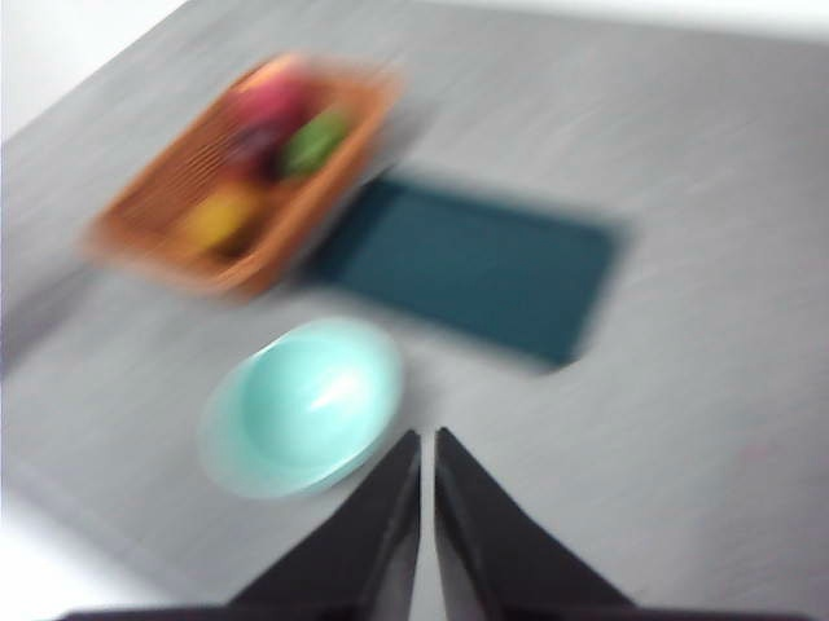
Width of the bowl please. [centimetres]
11.3
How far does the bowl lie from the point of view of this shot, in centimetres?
46.0
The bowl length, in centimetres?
17.2
